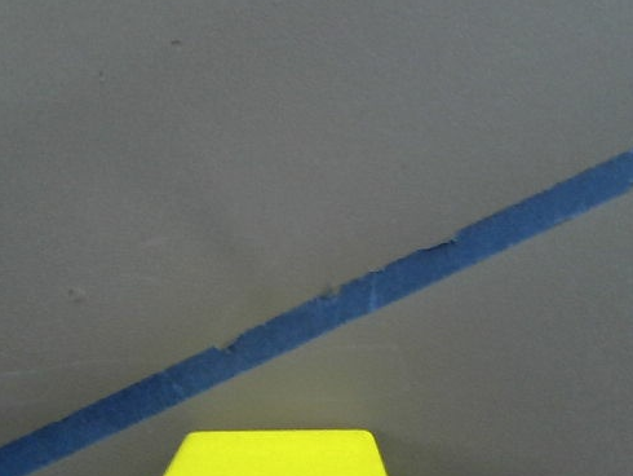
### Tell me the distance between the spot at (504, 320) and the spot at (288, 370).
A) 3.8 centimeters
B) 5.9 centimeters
B

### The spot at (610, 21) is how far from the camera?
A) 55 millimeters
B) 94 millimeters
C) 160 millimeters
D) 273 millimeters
C

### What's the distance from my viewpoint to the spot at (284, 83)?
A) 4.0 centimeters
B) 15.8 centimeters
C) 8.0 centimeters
B

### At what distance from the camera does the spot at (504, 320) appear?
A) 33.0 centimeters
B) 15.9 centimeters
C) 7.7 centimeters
B

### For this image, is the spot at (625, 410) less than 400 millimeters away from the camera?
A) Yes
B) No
A

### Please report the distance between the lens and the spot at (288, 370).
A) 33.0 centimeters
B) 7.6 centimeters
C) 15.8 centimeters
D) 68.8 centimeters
C

